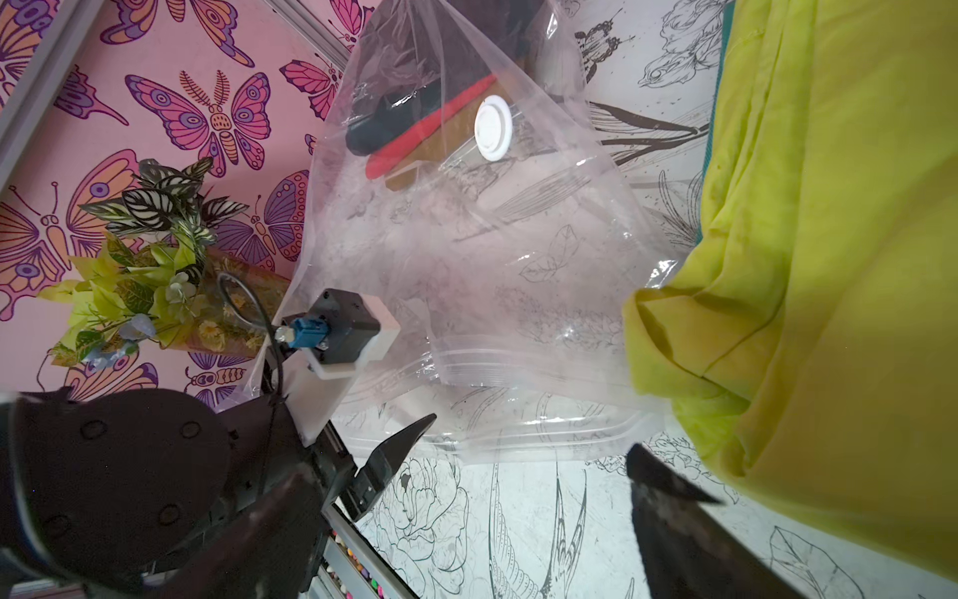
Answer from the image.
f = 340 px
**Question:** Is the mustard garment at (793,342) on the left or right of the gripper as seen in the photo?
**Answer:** right

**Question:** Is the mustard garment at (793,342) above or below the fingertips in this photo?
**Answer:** above

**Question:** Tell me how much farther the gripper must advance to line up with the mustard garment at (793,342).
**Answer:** 4.7cm

